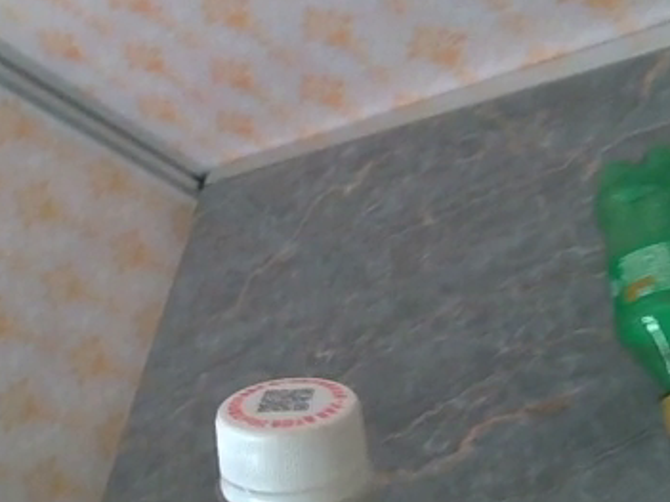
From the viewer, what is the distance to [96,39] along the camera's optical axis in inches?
29.63

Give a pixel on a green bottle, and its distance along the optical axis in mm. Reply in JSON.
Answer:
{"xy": [669, 296], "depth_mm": 371}

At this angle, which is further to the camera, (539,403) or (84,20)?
(84,20)

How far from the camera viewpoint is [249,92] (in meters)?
0.77

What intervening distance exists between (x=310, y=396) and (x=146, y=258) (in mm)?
800

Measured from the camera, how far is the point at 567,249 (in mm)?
496

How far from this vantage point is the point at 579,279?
48.0cm

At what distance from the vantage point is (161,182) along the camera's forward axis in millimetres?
946

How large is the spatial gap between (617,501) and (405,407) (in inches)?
6.67

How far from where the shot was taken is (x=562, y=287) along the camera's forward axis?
1.595ft

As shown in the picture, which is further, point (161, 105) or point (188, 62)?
point (161, 105)

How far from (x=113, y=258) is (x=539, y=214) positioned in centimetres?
55.0

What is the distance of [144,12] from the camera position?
69.4 cm

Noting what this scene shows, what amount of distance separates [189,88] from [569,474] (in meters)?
0.56

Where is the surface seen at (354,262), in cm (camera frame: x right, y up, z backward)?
(1.6, -1.0, -64.4)

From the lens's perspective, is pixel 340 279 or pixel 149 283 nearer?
pixel 340 279

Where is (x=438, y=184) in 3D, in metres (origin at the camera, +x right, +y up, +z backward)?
(0.084, 0.054, -0.613)

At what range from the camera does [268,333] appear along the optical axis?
68.9cm
